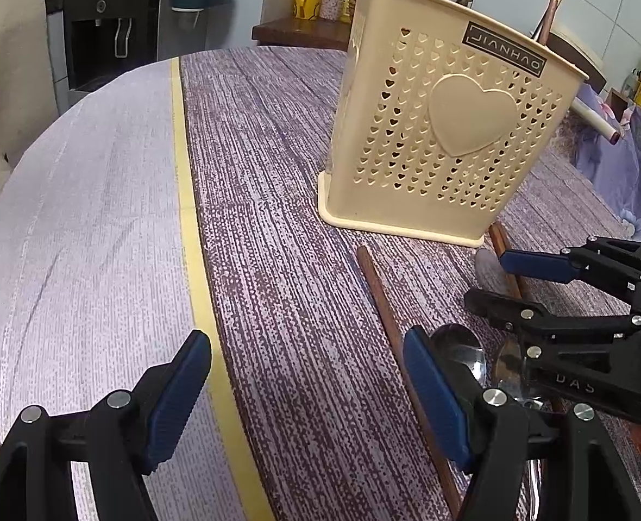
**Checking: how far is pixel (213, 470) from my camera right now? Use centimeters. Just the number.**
11.0

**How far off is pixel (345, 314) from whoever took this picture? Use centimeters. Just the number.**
17.5

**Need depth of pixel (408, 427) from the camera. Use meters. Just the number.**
0.139

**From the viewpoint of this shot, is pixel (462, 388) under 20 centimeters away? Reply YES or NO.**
YES.

